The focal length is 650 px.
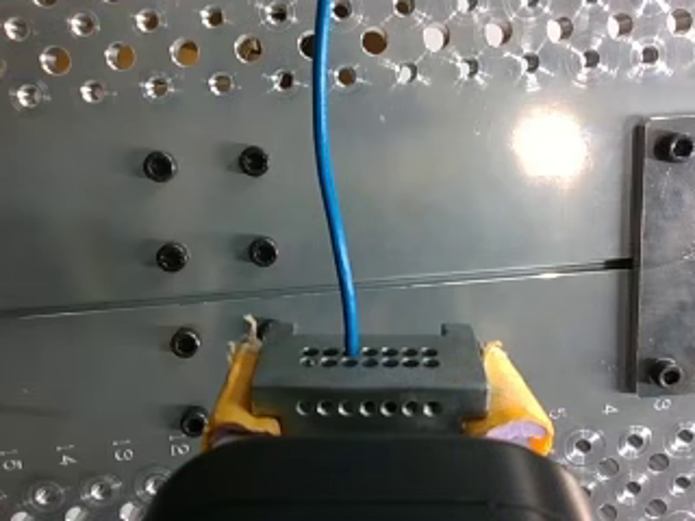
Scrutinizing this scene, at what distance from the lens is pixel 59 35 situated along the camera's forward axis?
0.207m

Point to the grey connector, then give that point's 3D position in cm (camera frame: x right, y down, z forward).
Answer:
(370,363), at (0.4, 1.9, 11.7)

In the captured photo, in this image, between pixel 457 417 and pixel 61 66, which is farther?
pixel 61 66

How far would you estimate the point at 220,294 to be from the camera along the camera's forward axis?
0.743 ft

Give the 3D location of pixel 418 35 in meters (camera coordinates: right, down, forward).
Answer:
(0.023, -0.072, 0.212)

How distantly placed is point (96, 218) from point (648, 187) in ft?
0.608

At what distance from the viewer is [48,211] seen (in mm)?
218

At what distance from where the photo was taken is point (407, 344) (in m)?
0.122

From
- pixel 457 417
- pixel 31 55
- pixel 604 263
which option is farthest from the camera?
pixel 604 263

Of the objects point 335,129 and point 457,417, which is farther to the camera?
point 335,129

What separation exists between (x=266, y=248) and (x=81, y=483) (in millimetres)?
111

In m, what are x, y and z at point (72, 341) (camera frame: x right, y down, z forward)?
(-0.095, 0.028, 0.227)

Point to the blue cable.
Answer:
(331, 185)

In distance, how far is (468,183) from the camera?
22.3 centimetres

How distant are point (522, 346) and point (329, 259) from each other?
78mm

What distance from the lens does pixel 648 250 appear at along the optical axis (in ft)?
0.745

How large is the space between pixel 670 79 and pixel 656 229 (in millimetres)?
50

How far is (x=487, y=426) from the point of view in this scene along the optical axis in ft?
0.358

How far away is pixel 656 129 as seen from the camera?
218 millimetres
